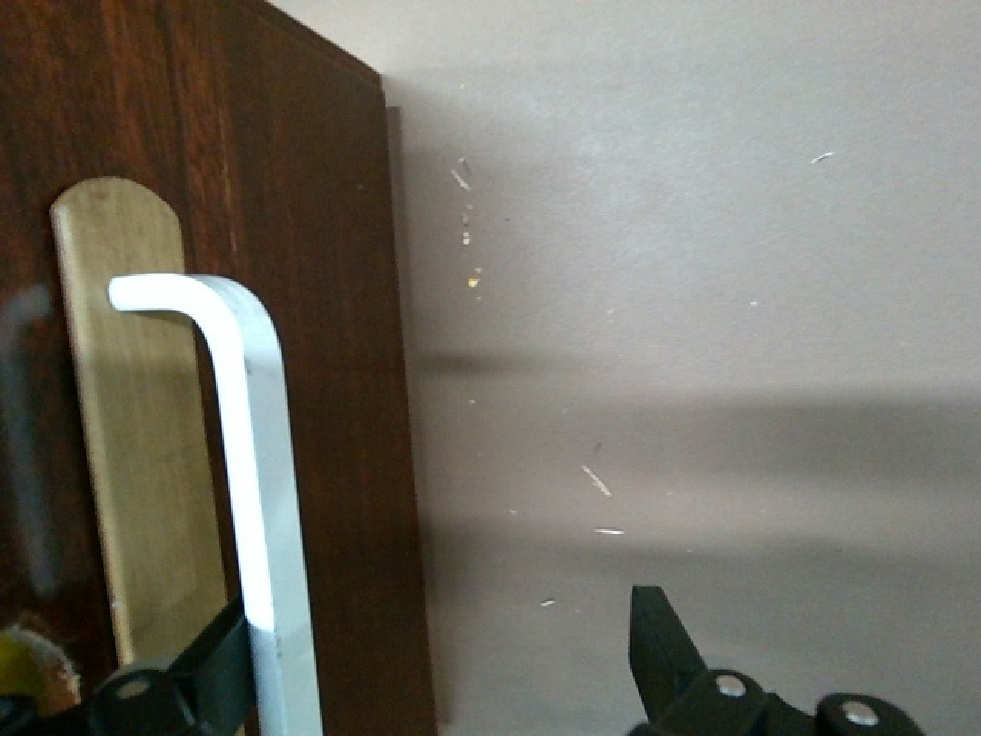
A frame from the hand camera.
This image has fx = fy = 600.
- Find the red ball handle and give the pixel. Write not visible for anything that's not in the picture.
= not visible
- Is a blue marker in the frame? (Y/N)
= N
- how far r the fingers from the handle at x=253, y=460
[cm]
Write not visible for anything that's not in the picture.
= 7.4
